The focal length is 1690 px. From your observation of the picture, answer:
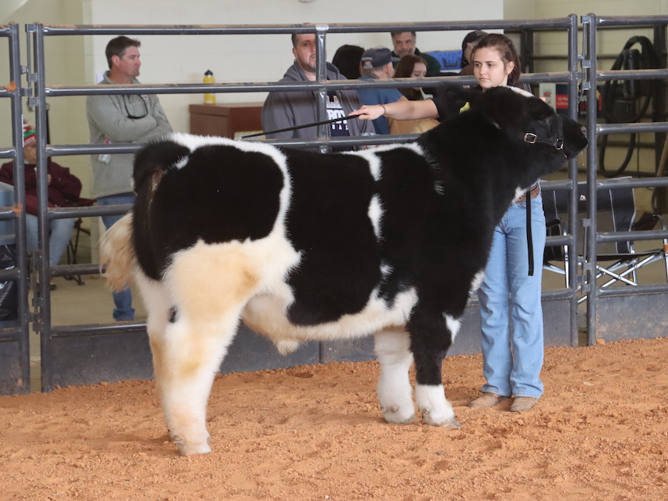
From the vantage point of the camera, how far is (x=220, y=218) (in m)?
6.90

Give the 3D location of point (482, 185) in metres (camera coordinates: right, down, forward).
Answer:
(0.68, -0.30, 7.76)

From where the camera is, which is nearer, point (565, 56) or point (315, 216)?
point (315, 216)

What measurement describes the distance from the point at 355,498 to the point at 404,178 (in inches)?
69.7

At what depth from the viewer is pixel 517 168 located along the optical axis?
26.0ft

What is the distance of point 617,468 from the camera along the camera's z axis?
6889mm

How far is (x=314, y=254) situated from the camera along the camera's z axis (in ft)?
23.4

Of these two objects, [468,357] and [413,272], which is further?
[468,357]

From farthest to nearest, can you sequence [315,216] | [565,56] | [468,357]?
[565,56]
[468,357]
[315,216]

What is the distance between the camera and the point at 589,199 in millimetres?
11607

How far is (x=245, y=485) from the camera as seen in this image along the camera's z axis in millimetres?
6606

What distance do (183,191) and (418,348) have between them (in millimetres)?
1453

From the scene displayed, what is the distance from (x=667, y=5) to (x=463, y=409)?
15232mm

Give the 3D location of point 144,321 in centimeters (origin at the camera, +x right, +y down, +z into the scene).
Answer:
(-116, 44, 1038)

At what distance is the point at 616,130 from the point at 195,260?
16.8 feet

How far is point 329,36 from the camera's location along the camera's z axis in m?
20.5

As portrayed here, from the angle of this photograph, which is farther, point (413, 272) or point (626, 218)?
point (626, 218)

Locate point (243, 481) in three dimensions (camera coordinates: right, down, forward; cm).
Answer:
(-36, 91, 669)

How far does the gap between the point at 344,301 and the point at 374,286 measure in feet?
0.51

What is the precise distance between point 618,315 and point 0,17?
10810 mm

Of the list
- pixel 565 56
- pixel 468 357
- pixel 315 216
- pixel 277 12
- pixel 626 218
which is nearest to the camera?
pixel 315 216

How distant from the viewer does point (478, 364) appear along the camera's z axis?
10.9 meters

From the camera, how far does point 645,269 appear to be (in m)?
17.1
